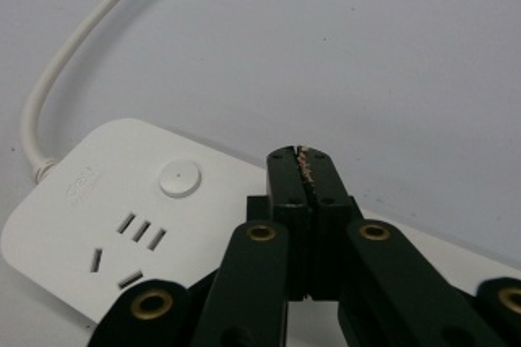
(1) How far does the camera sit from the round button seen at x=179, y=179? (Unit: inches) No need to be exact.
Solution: 5 in
